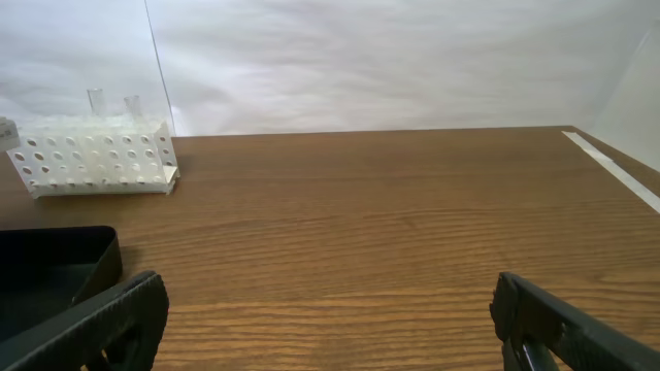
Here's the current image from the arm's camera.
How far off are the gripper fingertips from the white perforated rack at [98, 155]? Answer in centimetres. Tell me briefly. Around 44.0 cm, I'd say.
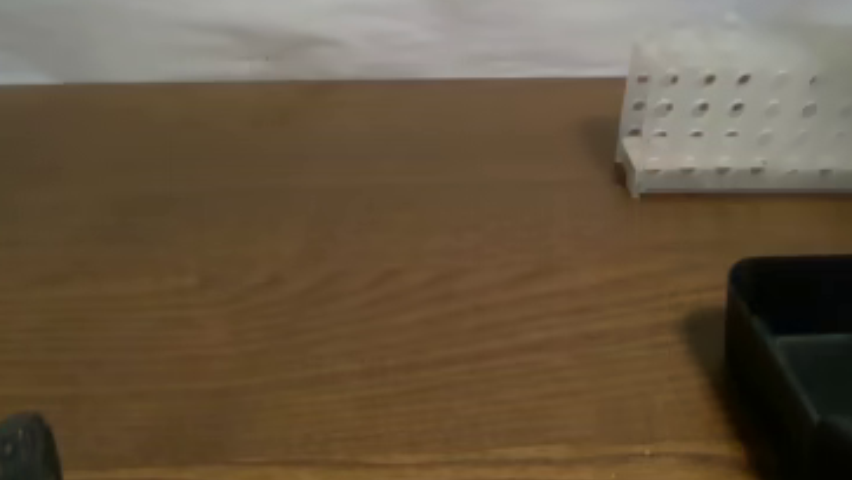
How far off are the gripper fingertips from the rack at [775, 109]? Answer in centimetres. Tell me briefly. Around 42.5 cm, I'd say.
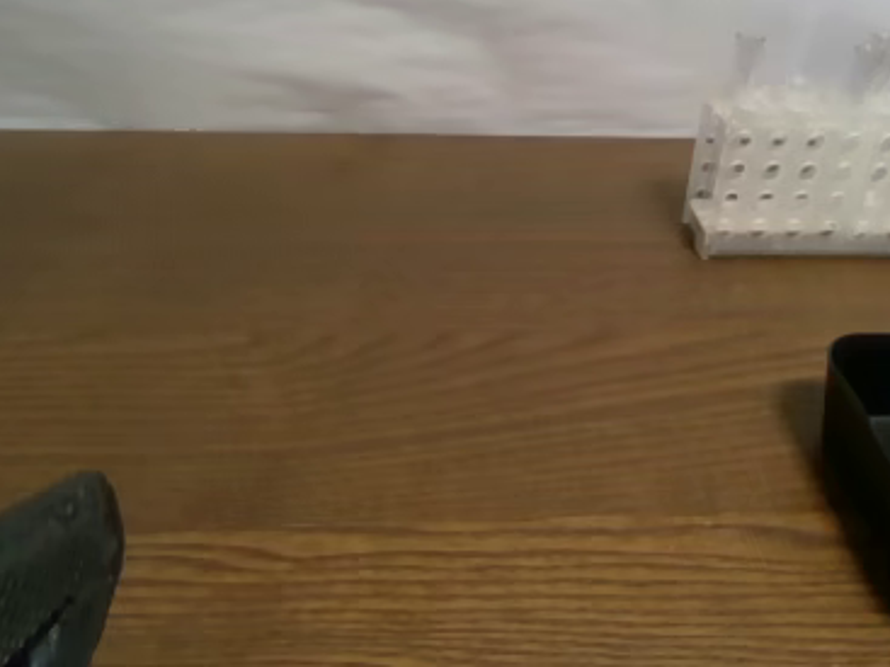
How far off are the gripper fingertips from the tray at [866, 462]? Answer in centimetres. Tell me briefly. Around 25.4 cm, I'd say.
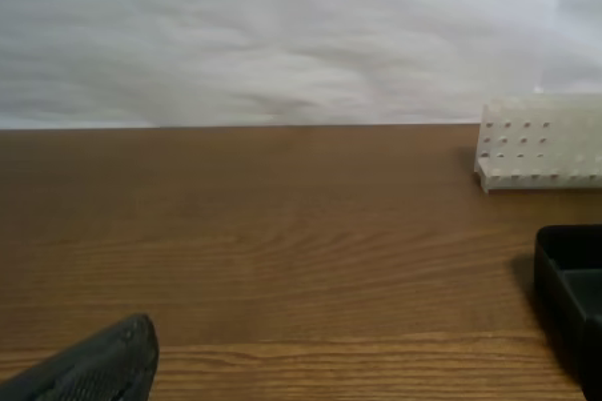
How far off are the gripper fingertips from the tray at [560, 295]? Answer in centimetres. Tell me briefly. Around 25.8 cm, I'd say.
